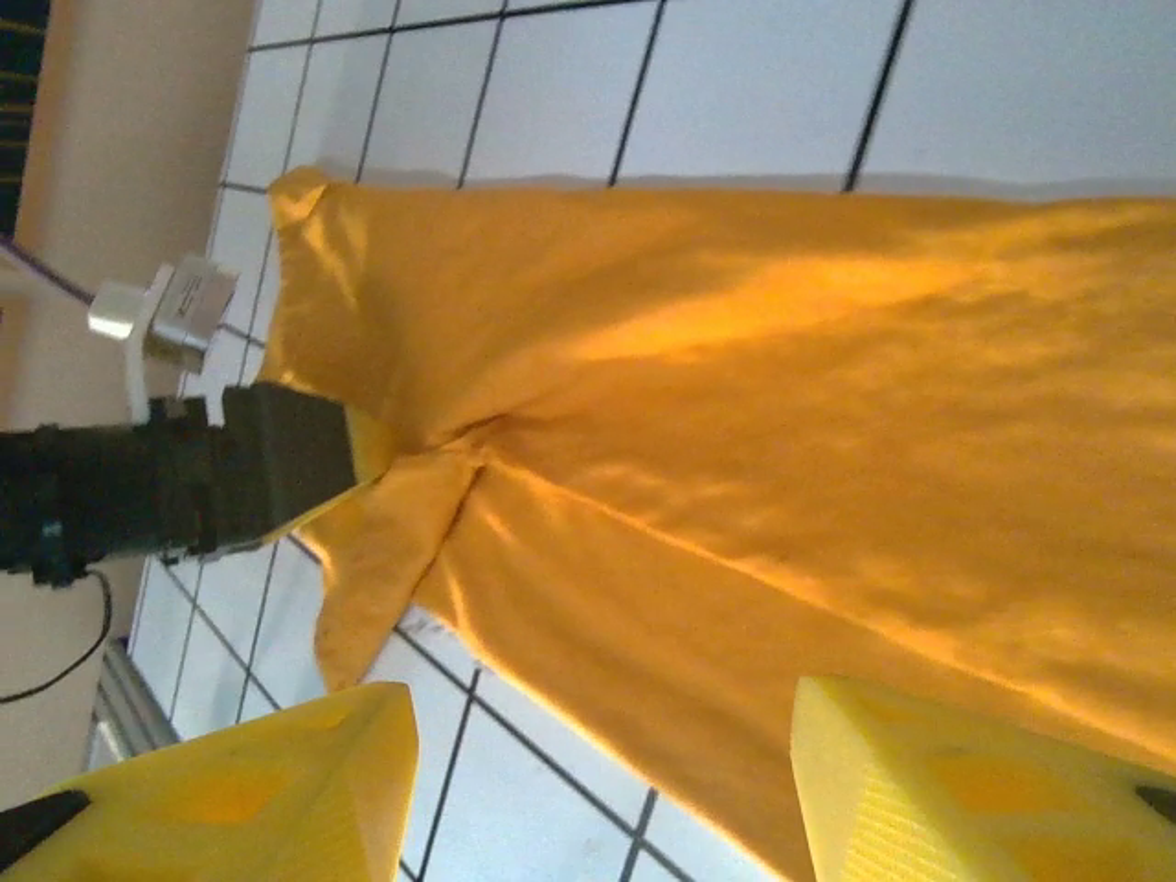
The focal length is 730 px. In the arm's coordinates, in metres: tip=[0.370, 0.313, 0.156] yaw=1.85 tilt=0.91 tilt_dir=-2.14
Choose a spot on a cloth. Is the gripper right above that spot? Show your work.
Cloth: pixel (721, 445)
Spot straight below the gripper: (936, 636)
Error right in the image ≈ -0.062 m
Error up in the image ≈ 0.060 m
Image right, in the arm's axes = (cos(yaw), sin(yaw)) = (cos(1.85), sin(1.85)) = (-0.276, 0.961)
Image up, in the arm's axes = (-sin(yaw), cos(yaw)) = (-0.961, -0.276)
Move = error right × image right + error up × image up = -0.062 × (-0.276, 0.961) + 0.060 × (-0.961, -0.276) = (-0.041, -0.076) m
New position = tip + move = (0.370, 0.313) + (-0.041, -0.076) = (0.329, 0.237) m
Distance to move = √((-0.041)² + (-0.076)²) = 0.086 m
Lined up (within 0.02 m)? 0.086 ≥ 0.02, so no
